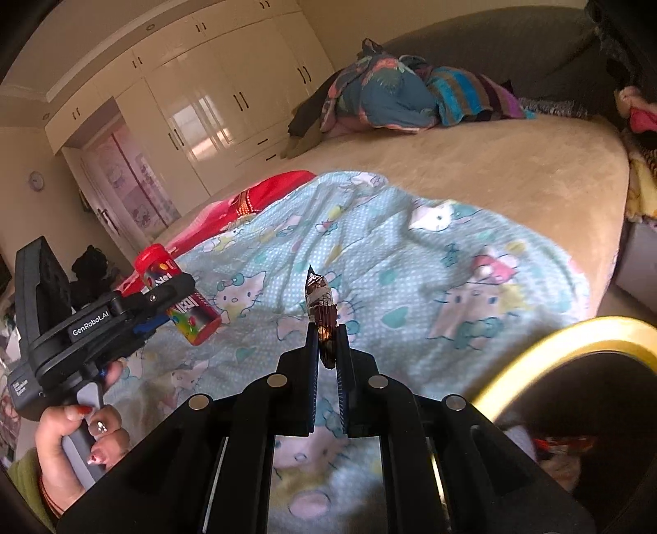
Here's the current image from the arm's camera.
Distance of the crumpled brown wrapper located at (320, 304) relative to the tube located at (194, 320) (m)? My estimate is 0.106 m.
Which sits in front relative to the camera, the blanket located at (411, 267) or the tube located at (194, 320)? The tube, I think.
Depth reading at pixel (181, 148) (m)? 2.107 m.
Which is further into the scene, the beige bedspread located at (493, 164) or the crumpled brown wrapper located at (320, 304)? The farther one is the beige bedspread.
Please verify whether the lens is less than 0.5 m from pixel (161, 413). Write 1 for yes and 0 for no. 1
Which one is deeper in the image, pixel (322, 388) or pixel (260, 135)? Farther: pixel (260, 135)
